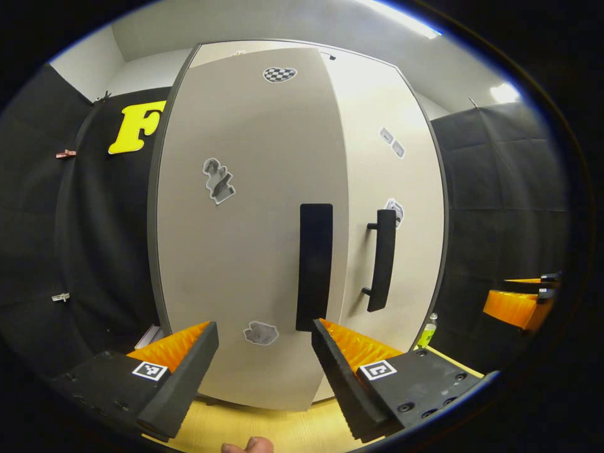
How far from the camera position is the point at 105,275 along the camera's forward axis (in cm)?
49.4

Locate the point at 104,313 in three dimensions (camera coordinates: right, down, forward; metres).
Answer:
(-0.816, 0.433, 0.461)

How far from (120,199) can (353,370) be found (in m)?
0.90

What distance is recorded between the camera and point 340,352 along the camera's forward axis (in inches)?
3.72

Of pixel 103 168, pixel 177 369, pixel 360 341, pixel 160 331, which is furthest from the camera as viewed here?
pixel 103 168

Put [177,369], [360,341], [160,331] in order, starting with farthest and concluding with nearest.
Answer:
1. [160,331]
2. [360,341]
3. [177,369]

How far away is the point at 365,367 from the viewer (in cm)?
7.2

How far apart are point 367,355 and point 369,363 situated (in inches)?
0.42

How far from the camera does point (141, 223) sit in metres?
0.59

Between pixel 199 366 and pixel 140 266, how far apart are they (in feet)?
2.51

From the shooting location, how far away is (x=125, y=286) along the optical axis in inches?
21.33

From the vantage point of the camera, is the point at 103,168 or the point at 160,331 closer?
the point at 160,331

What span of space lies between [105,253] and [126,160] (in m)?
0.45

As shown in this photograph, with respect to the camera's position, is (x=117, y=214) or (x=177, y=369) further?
(x=117, y=214)

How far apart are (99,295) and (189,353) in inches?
35.00

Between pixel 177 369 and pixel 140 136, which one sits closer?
pixel 177 369

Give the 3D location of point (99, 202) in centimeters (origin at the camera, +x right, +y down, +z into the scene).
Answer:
(-79.2, -11.7, 48.9)

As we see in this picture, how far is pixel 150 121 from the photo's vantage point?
0.58 meters

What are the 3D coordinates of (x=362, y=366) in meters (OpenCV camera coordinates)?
(0.035, 0.077, 0.073)

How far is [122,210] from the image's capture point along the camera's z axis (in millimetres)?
551

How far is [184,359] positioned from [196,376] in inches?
0.61

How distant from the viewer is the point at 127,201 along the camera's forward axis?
0.56 metres

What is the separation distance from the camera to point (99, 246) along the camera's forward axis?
1.595ft
